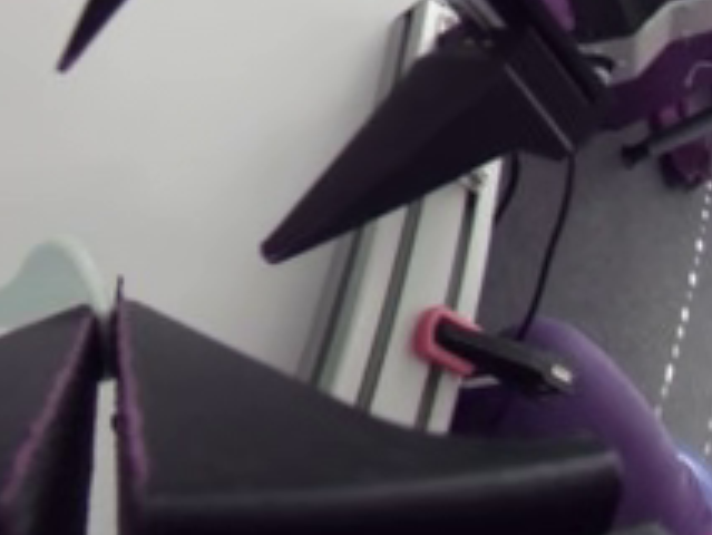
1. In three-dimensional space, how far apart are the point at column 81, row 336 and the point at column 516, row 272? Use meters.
About 1.606 meters
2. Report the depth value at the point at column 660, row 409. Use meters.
About 1.945 meters
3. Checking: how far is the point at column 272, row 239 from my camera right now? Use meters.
About 0.194 meters
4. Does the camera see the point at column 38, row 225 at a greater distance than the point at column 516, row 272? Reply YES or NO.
NO
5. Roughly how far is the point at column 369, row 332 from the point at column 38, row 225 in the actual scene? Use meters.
About 0.173 meters
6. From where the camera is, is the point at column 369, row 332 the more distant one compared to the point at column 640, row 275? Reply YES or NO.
NO
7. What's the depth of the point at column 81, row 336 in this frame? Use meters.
About 0.091 meters
